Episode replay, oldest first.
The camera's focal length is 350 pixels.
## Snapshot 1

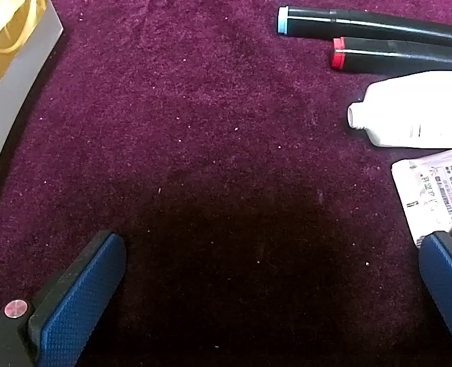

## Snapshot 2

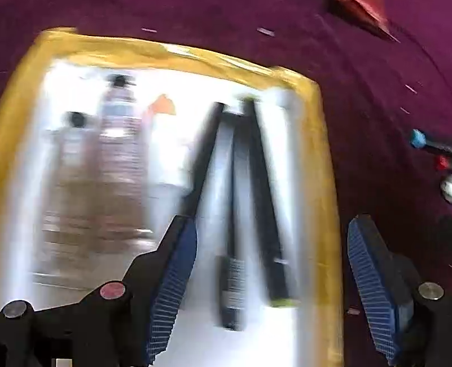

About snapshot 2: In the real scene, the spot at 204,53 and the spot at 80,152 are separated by 10 centimeters, point to point.
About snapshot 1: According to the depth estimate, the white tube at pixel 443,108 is 12 centimeters from the camera.
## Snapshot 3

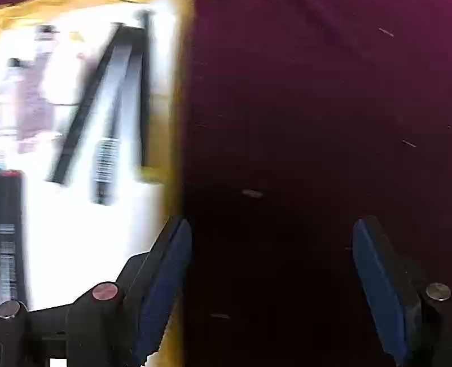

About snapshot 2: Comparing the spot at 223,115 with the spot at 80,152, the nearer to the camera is the spot at 80,152.
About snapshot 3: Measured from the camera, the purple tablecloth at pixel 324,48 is 25 centimeters away.
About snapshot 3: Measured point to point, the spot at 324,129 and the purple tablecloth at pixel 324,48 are 7 centimeters apart.
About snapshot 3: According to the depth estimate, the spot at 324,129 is 22 centimeters from the camera.
